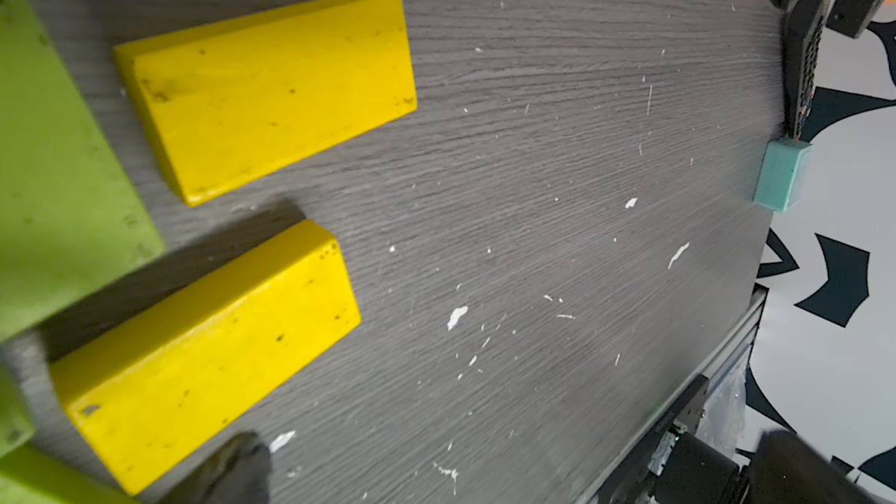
Question: Is the yellow block near column 249, row 92 on the gripper's right or left side?
Answer: left

Question: What depth does the camera see the yellow block near column 249, row 92 at?
Answer: about 4.2 inches

Question: Tell me the up/down offset of the yellow block near column 249, row 92 relative to the end effector's line of sight in the wrist image.
Answer: up by 2.1 inches

